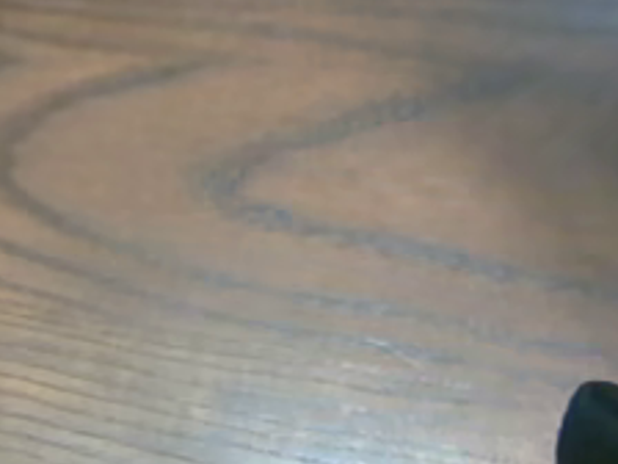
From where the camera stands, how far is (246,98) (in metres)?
0.322

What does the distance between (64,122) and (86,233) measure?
0.046 metres

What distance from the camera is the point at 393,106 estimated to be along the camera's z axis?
0.308 m

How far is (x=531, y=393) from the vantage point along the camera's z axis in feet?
0.928

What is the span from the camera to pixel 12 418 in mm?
322

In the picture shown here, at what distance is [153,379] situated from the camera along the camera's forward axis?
311mm

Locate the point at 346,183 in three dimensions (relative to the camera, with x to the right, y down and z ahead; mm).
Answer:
(11, -16, 307)

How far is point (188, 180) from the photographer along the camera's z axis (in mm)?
321

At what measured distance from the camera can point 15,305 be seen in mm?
330

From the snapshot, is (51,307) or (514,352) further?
(51,307)

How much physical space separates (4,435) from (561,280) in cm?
19.5

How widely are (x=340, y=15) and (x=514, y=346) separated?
123mm

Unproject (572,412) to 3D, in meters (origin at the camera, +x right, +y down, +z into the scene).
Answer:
(0.026, 0.018, 0.103)

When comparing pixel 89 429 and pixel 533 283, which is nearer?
pixel 533 283

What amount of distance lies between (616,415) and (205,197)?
0.765 feet

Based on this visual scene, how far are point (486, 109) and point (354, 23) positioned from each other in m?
0.054

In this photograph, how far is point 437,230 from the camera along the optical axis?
297 millimetres

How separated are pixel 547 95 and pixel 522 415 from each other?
0.317 feet

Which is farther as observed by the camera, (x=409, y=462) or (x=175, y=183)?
(x=175, y=183)

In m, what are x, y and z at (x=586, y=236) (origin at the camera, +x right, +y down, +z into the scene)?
(0.078, 0.000, 0.287)

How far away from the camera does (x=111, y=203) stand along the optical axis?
32.7 centimetres
